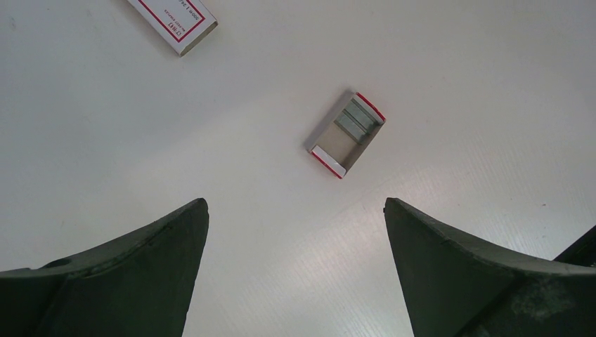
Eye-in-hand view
Query: Is the box near (180, 19) at a distance of less than 0.27 meters from the tips of the gripper fingers?
[A] Yes [B] No
Result: A
